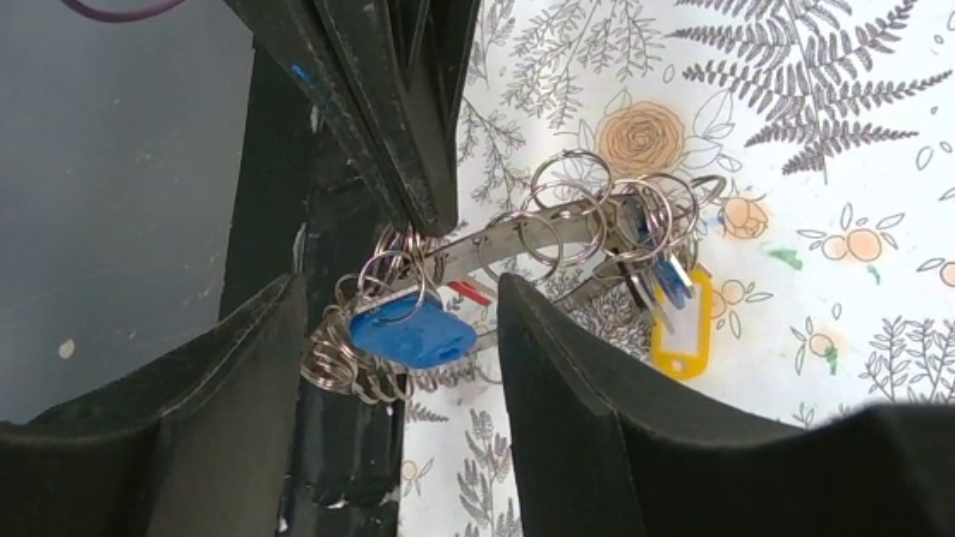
**Viewing this photo upside down, on which side of the blue key located at (433, 338) does the yellow tag located at (682, 350) appear: left or right?
A. left
B. right**
A

**If I drag the yellow tag located at (682, 350) straight away from the blue key located at (433, 338), which way does it move in the image, left or right?
A. right
B. left**
A

**Sorting objects by depth in ascending order, with depth measured from the camera, which comes first, the blue key located at (433, 338) or the yellow tag located at (682, 350)?
A. the yellow tag
B. the blue key**
B

**Suppose one were moved onto the camera's line of sight to the other, both keeping their distances. Which of the yellow tag located at (682, 350) or the blue key located at (433, 338) would be blocked?
A. the blue key
B. the yellow tag**
B

